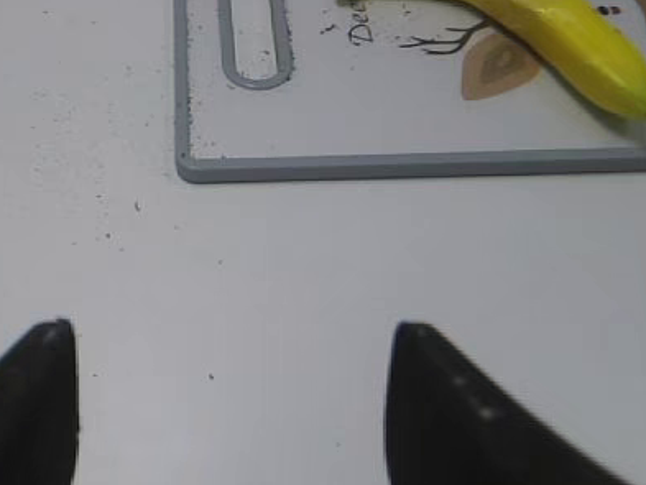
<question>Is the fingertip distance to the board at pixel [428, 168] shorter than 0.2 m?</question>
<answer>Nope</answer>
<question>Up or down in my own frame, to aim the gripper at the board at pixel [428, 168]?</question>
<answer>Down</answer>
